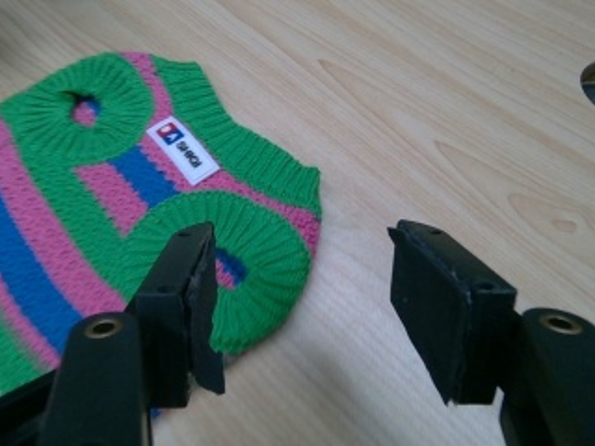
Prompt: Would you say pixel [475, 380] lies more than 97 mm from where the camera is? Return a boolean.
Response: False

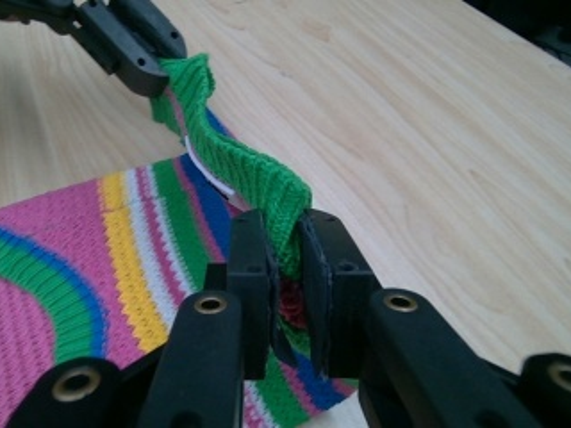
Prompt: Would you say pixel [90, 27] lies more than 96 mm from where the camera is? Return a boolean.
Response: True

